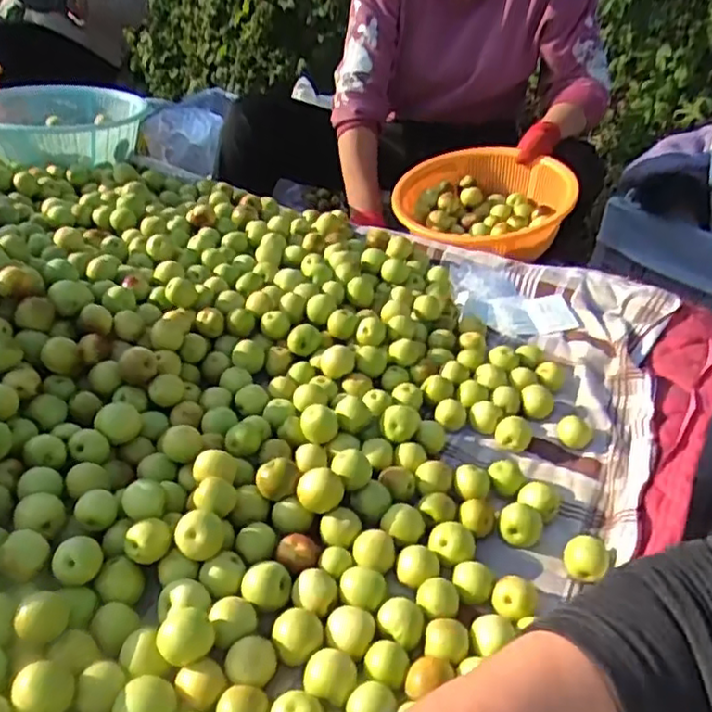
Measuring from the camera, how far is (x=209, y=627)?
1.393 ft

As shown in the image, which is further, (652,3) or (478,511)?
(652,3)

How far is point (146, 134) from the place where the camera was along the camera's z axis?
5.174 feet

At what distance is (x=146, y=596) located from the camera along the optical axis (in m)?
0.47

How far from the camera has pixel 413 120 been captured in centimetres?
123.3

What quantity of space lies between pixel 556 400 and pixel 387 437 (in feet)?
0.66

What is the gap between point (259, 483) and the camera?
0.52m

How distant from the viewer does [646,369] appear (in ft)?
2.26

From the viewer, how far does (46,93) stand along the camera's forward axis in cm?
107.0

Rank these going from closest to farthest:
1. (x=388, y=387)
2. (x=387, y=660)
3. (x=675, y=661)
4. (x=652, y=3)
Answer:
(x=675, y=661), (x=387, y=660), (x=388, y=387), (x=652, y=3)

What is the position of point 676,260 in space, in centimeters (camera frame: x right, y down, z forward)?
(71.4, -21.4, 144.4)

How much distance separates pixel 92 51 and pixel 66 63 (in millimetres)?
96

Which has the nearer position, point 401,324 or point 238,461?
point 238,461

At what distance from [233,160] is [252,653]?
1088 mm

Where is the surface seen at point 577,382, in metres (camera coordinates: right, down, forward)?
(0.234, 0.028, 0.686)

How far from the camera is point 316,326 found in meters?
0.72

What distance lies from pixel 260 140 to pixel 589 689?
1132mm

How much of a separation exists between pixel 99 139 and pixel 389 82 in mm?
505

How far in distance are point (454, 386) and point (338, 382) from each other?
0.385ft

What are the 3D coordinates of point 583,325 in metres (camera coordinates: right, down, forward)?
(0.272, -0.036, 0.775)

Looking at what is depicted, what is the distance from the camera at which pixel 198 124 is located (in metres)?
1.55

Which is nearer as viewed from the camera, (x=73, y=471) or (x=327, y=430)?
(x=73, y=471)

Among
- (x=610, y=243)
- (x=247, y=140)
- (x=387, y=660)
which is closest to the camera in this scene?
(x=387, y=660)
